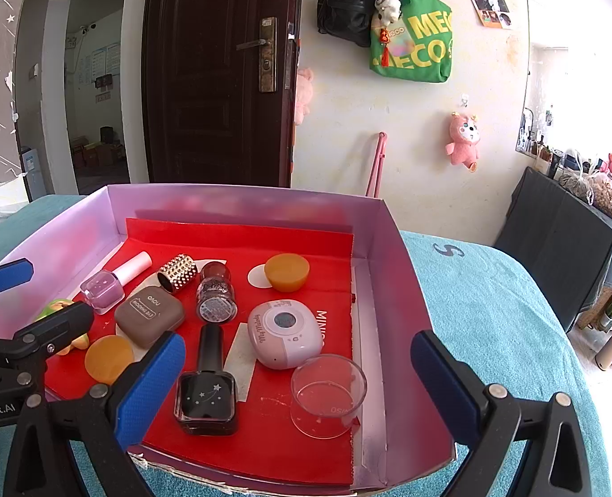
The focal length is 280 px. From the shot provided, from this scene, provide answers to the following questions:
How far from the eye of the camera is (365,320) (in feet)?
0.665

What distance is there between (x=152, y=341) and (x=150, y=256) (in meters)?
0.124

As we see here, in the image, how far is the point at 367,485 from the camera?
0.100 m

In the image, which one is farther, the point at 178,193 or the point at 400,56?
the point at 400,56

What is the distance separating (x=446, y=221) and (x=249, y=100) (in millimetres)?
1016

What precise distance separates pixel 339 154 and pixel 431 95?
0.485 metres

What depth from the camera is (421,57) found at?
730mm

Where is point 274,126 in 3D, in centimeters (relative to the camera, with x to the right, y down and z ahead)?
(-9.6, -39.0, 80.8)

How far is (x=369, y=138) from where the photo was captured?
3.495ft

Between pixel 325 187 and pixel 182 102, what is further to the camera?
pixel 325 187

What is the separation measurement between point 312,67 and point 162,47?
65.7cm

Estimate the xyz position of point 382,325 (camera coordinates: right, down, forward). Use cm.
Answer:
(5.5, 5.5, 18.8)

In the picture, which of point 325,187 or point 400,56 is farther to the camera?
point 325,187

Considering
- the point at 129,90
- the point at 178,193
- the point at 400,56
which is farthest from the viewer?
the point at 129,90

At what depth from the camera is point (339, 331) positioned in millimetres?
190

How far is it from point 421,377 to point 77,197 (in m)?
0.607

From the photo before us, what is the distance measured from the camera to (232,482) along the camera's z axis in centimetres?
9.8

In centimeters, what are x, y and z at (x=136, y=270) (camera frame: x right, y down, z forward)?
(-15.7, 2.0, 21.8)

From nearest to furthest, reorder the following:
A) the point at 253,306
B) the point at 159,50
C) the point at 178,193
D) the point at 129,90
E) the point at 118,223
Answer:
1. the point at 253,306
2. the point at 178,193
3. the point at 118,223
4. the point at 159,50
5. the point at 129,90

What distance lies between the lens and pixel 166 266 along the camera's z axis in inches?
8.19

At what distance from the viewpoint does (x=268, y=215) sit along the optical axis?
254 millimetres

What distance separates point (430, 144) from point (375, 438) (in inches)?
45.99

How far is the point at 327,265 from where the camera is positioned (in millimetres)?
251
